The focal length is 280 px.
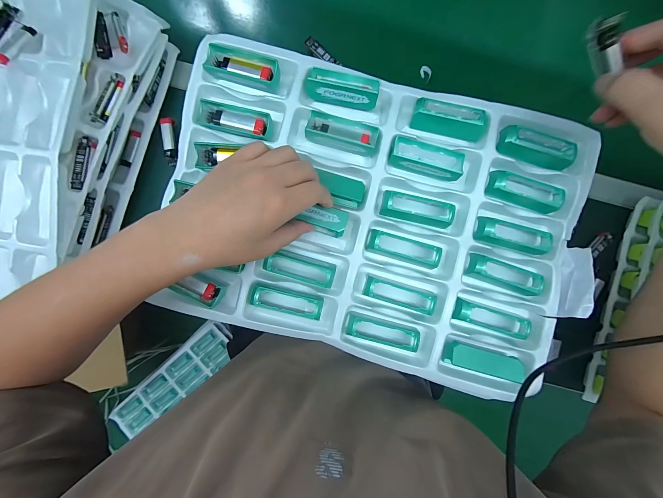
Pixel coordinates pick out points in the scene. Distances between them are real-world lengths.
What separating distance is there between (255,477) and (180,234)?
0.177 metres

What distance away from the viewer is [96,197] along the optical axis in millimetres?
381

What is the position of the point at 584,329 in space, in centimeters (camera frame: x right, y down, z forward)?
(39.5, 12.6, 43.7)

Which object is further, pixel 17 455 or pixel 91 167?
pixel 91 167

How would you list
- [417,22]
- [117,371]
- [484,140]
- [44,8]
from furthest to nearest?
[117,371]
[417,22]
[44,8]
[484,140]

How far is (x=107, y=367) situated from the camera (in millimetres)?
750

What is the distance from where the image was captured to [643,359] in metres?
0.271

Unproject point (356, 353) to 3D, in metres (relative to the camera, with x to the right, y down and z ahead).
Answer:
(0.028, 0.117, 0.313)

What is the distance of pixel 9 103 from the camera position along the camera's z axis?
34.6 cm

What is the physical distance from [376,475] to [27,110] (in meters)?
0.549

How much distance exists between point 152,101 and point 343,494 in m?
0.516

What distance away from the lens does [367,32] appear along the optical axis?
528 mm

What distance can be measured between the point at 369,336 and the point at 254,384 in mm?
126

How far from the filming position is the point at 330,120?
0.311 m

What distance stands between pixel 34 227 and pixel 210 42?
312 mm

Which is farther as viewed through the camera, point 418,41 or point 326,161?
point 418,41

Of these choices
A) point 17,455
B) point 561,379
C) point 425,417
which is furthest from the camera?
point 561,379

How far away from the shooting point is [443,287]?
30.9 cm

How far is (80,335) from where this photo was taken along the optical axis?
0.219 meters

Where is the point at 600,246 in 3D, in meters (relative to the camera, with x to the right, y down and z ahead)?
(0.411, -0.003, 0.428)

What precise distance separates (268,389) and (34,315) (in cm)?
19.0

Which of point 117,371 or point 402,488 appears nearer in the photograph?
point 402,488

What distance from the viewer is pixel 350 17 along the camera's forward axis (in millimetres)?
514
